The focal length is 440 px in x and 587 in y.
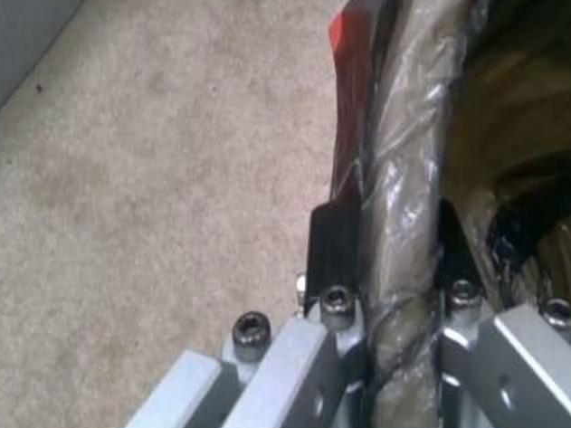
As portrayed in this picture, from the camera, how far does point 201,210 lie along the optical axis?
0.568m

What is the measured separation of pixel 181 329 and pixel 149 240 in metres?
0.101

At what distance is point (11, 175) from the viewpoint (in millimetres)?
593

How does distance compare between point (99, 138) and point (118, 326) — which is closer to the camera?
point (118, 326)

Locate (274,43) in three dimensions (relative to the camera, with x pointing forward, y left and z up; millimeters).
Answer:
(762, 16, 219)

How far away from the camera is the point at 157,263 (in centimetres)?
52.7

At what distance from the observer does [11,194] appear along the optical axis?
1.893ft

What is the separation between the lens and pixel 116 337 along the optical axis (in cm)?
48.1

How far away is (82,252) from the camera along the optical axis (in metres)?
0.535

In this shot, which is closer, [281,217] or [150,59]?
[281,217]

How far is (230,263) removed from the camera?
0.530 meters

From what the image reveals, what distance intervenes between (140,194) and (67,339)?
156mm

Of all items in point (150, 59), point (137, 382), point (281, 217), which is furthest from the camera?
point (150, 59)

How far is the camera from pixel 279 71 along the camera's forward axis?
72.1 centimetres

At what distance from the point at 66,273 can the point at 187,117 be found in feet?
0.747

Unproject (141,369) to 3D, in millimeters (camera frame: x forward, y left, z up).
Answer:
(464, 138, -113)

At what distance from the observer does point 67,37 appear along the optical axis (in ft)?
2.444

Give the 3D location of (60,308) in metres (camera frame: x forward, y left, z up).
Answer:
(0.497, 0.231, -0.072)

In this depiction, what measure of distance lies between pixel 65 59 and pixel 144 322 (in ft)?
1.299

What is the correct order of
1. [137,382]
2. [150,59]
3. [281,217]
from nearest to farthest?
[137,382] < [281,217] < [150,59]

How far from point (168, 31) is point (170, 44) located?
3.3cm

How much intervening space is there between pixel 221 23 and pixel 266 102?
7.23 inches

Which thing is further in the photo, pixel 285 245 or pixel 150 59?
pixel 150 59
